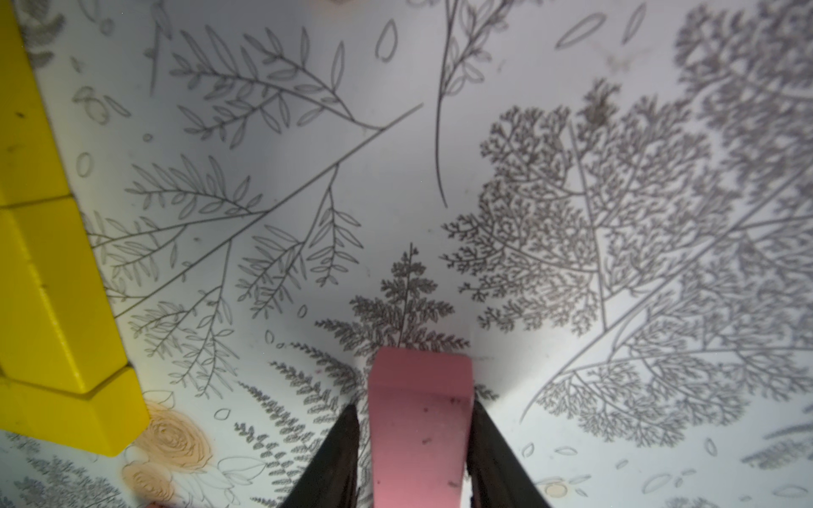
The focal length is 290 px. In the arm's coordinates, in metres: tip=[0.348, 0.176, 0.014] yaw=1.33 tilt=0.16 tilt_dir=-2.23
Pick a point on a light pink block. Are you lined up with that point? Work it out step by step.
Light pink block: pixel (421, 385)
Spot straight below the gripper: (412, 418)
Offset right in the picture ≈ 0.003 m
Offset up in the picture ≈ 0.019 m
Picture right, in the arm's axes = (cos(yaw), sin(yaw)) = (cos(1.33), sin(1.33)) = (0.238, 0.971)
Picture up, in the arm's axes = (-sin(yaw), cos(yaw)) = (-0.971, 0.238)
Move = offset right × picture right + offset up × picture up = 0.003 × (0.238, 0.971) + 0.019 × (-0.971, 0.238) = (-0.018, 0.007) m
Target = tip + move = (0.348, 0.176) + (-0.018, 0.007) = (0.330, 0.183) m
Length of the move = √((-0.018)² + 0.007²) = 0.019 m
Lined up (within 0.02 m)? 0.019 < 0.02, so yes
